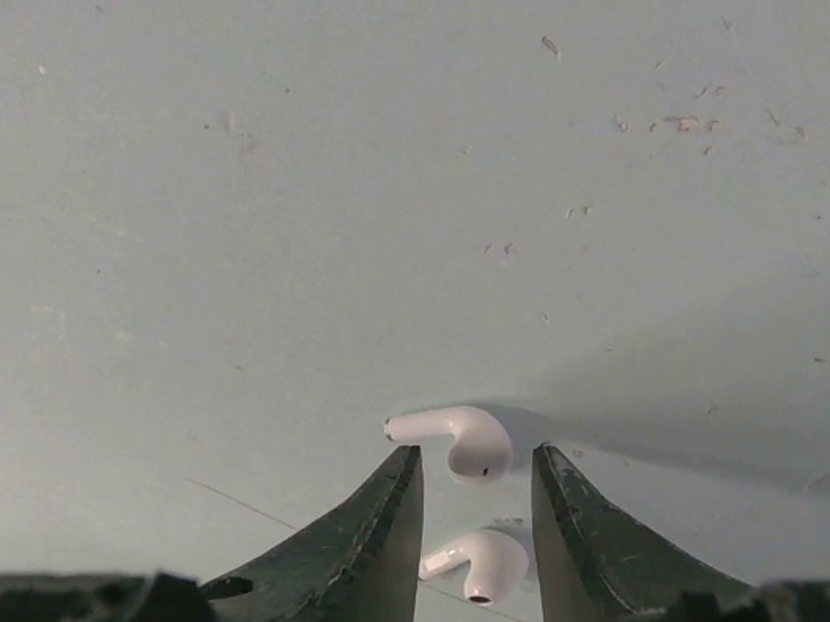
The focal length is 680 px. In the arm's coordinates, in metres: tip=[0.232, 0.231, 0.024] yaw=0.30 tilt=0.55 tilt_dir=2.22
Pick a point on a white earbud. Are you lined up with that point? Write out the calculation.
White earbud: at (484, 447)
Spot straight below the gripper: (485, 436)
Offset right in the picture ≈ 0.000 m
Offset up in the picture ≈ -0.003 m
Picture right, in the arm's axes = (cos(yaw), sin(yaw)) = (cos(0.30), sin(0.30)) = (0.955, 0.296)
Picture up, in the arm's axes = (-sin(yaw), cos(yaw)) = (-0.296, 0.955)
Move = offset right × picture right + offset up × picture up = 0.000 × (0.955, 0.296) + (-0.003) × (-0.296, 0.955) = (0.001, -0.003) m
New position = tip + move = (0.232, 0.231) + (0.001, -0.003) = (0.233, 0.228) m
Length of the move = √(0.001² + (-0.003)²) = 0.003 m
Lined up (within 0.02 m)? 0.003 < 0.02, so yes
